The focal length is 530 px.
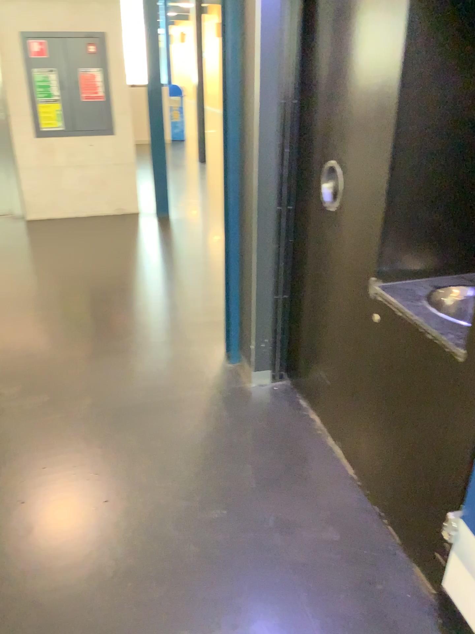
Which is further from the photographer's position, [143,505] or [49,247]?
[49,247]

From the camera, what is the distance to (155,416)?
8.36 ft

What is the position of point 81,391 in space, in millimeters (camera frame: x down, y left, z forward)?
(420, 802, 2732)

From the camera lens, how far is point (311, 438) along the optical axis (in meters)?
2.40

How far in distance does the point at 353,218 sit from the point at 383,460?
88 centimetres

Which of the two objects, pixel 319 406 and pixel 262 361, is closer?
pixel 319 406

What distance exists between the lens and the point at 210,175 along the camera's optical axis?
8.66ft

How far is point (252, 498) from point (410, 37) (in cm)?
168

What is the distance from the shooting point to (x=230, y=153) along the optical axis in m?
2.36

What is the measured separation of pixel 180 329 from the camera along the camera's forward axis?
336cm

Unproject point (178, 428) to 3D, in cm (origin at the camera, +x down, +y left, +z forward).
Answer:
(55, 27, 247)

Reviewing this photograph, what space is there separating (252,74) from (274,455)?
63.3 inches

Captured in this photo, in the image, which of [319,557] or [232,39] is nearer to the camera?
[319,557]

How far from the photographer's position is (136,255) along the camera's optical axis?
459cm

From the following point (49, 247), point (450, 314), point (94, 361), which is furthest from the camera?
point (49, 247)

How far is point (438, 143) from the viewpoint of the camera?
1.68 meters

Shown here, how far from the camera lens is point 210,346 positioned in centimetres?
315

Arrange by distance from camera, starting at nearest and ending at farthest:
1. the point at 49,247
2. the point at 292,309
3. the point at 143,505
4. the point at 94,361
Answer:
the point at 143,505 → the point at 292,309 → the point at 94,361 → the point at 49,247

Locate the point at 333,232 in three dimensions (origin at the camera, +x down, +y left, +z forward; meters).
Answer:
(-0.31, -0.39, 2.12)

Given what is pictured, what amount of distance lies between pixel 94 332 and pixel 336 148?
1969 mm

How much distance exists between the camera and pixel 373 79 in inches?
65.6

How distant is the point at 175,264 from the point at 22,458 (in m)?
2.36

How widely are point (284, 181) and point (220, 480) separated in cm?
134
